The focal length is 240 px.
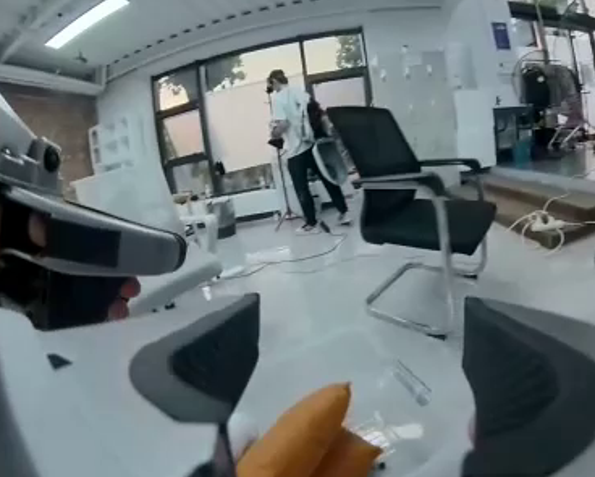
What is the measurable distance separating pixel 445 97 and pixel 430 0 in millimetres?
1694

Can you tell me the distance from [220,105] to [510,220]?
4164mm

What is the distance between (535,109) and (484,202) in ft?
11.11

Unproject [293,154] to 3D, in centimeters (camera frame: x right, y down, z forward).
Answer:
(-6.1, -81.9, 234.5)

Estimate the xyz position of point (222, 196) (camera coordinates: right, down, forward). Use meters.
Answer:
(-1.192, -0.625, 3.871)

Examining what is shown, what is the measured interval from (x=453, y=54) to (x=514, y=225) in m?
2.49

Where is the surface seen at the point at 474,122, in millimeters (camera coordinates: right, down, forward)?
(2195, -1406, 2305)

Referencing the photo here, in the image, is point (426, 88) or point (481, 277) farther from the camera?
point (426, 88)

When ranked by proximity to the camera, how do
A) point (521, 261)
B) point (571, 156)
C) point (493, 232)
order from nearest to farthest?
point (521, 261)
point (493, 232)
point (571, 156)

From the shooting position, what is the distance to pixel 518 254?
1.16m

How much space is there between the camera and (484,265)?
1077 millimetres

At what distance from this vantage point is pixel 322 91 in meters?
3.32

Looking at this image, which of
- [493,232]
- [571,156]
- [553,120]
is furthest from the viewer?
[553,120]

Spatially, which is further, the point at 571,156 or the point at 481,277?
the point at 571,156

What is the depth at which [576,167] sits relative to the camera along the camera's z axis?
1414mm

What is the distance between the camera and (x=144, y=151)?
3843 millimetres

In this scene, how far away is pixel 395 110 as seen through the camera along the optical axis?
8.203ft

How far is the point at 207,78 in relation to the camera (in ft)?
11.50

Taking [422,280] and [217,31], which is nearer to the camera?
[422,280]

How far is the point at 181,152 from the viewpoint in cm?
400.6

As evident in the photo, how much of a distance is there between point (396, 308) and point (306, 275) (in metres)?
0.73

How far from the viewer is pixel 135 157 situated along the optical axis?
12.240 feet

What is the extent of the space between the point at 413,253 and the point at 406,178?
3.516 feet
